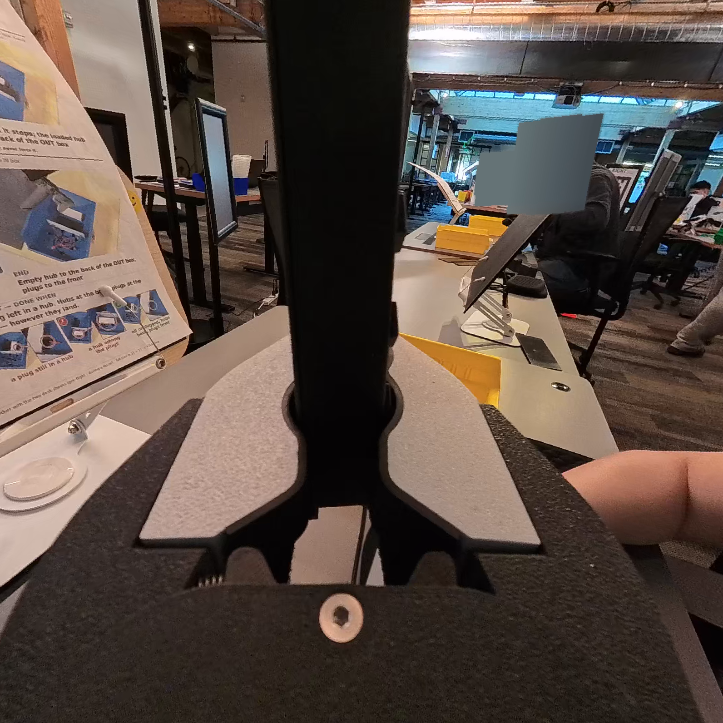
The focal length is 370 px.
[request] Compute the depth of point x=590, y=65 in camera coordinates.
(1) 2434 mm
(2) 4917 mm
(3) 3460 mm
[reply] (2) 4917 mm
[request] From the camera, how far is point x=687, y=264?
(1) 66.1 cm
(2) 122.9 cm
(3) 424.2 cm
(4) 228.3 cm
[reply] (3) 424.2 cm
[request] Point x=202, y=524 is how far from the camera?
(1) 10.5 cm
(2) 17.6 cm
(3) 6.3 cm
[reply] (3) 6.3 cm
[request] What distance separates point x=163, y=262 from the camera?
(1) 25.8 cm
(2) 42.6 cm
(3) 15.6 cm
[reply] (2) 42.6 cm
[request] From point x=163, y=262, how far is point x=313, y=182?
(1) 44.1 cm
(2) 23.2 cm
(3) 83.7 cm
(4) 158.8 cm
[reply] (1) 44.1 cm
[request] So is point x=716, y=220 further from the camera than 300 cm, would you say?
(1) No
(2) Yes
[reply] (2) Yes
